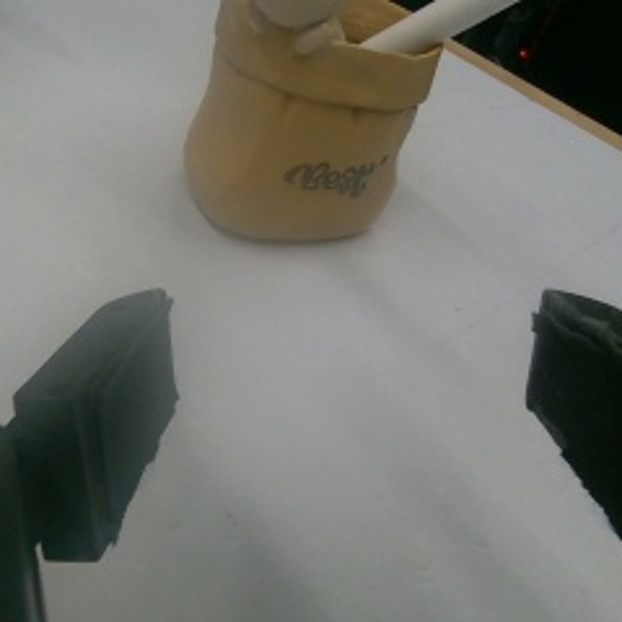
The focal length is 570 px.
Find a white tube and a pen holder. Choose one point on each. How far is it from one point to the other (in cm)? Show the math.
White tube: pixel (395, 40), depth ≈ 19.0 cm
Pen holder: pixel (307, 115), depth ≈ 18.4 cm
Offset in the image plane ≈ 4.1 cm
Depth offset = 19.0 − 18.4 = 0.6 cm
Straight-line distance = √(offset in the image plane² + depth offset²) = √(4.1² + 0.6²) = 4.1 cm
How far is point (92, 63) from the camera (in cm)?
28.2
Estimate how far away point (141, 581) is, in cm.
12.3
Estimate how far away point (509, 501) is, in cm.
16.2
